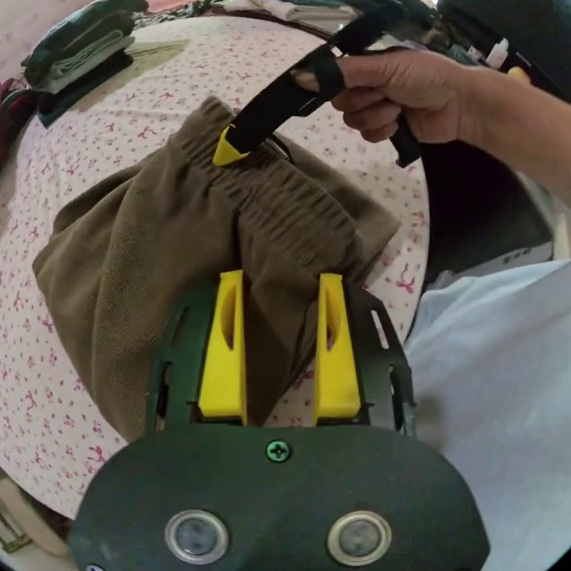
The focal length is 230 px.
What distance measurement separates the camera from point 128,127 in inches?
9.57

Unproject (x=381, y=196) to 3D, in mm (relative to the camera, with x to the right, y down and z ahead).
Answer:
(120, -111, 256)

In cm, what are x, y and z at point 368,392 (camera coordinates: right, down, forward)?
(2.7, 3.5, 6.7)

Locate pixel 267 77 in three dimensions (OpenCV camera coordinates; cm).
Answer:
(-3.0, -36.2, 29.2)

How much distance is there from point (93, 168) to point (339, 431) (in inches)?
15.34

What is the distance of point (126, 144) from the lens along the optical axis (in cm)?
23.6

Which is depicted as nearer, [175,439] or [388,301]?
[175,439]

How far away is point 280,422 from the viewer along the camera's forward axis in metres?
0.191

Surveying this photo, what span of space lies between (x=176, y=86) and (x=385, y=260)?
17.18 inches

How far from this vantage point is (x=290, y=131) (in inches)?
10.36

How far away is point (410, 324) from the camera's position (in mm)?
226

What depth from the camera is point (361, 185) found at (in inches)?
10.09

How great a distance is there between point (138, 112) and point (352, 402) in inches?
17.58

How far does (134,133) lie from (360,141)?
33.4 centimetres

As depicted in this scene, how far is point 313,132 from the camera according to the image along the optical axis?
0.879 feet

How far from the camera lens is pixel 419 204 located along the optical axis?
0.864 ft

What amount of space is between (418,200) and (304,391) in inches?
10.91

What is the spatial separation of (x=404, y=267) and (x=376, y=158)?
0.159 meters

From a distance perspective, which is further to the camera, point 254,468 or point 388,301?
point 388,301

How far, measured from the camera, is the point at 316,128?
0.271 metres
